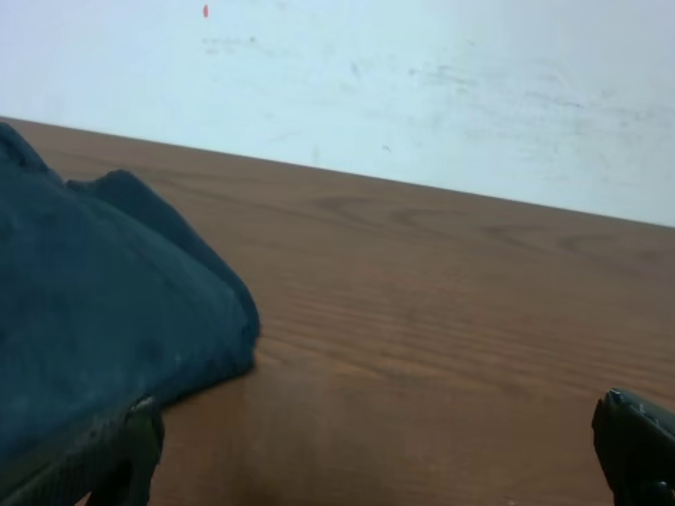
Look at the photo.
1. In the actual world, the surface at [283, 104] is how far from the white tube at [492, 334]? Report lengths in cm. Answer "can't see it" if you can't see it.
can't see it
